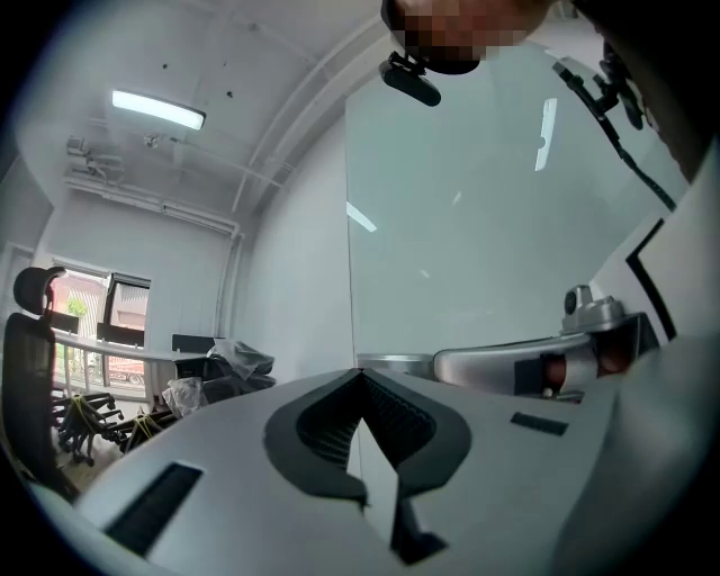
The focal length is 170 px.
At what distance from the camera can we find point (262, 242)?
2.385m

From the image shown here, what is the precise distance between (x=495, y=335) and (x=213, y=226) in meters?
3.587

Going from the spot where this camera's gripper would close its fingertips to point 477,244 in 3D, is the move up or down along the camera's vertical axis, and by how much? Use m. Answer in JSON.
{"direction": "up", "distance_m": 0.113}

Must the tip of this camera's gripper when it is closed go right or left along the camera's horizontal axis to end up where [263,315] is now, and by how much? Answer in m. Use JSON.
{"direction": "left", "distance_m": 1.141}

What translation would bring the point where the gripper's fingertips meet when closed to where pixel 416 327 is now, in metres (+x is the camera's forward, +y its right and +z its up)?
(0.144, 0.079, -0.009)

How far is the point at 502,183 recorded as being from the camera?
21.8 cm

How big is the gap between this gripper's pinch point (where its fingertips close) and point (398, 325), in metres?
0.175

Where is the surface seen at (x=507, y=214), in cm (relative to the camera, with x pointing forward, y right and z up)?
(21.3, 23.9, 12.0)

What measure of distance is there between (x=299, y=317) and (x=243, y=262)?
7.542ft

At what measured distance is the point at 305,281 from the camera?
4.316 feet

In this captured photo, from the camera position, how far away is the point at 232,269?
100.33 inches

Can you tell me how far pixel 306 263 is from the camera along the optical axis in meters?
1.354

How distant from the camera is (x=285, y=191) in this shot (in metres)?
2.207

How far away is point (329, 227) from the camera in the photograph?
1.243 m

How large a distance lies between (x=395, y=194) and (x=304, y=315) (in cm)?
112.6

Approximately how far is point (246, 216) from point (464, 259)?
3761 millimetres

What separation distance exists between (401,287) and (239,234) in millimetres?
3401

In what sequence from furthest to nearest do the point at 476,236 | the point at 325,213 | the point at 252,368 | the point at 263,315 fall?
1. the point at 263,315
2. the point at 325,213
3. the point at 252,368
4. the point at 476,236

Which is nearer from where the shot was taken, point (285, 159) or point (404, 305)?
point (404, 305)

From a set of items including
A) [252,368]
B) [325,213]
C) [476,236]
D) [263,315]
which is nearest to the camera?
[476,236]

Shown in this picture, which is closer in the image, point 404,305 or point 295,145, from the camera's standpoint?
point 404,305

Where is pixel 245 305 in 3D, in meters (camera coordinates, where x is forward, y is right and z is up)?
(2.431, -1.859, -0.284)

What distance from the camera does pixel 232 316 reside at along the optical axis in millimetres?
2421

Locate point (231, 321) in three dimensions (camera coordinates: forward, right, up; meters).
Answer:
(2.392, -2.152, -0.554)

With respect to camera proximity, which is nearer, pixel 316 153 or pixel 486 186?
pixel 486 186

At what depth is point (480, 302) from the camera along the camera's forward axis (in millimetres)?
204

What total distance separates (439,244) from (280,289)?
64.77 inches
